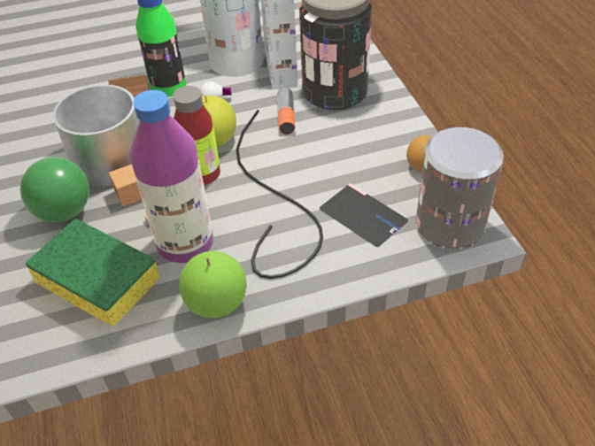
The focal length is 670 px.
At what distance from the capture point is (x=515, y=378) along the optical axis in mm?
1626

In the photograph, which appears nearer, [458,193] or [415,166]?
[458,193]

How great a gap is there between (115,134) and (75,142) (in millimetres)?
44

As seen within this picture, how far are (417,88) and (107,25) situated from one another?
1.587 m

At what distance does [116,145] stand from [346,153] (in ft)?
0.877

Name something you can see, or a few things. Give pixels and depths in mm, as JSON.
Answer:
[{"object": "ball", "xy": [54, 189], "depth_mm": 698}, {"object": "battery", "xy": [286, 111], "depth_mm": 833}, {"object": "card", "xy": [364, 215], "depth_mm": 736}, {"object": "bottle", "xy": [198, 129], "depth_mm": 721}]

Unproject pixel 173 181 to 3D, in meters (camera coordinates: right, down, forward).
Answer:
(-0.113, -0.038, 0.618)

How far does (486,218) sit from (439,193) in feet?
0.225

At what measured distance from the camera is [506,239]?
0.706 metres

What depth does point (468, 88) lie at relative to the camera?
2413mm

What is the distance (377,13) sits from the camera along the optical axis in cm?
278.2

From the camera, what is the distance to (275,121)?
33.58 inches

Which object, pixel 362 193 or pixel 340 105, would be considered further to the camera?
pixel 340 105

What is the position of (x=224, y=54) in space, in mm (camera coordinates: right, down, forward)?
(-98, -225, 897)

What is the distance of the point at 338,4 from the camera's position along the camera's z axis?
0.760 meters

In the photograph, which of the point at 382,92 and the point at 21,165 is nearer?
the point at 21,165

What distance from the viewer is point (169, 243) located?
68.0 cm

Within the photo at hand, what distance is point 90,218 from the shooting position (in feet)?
2.460
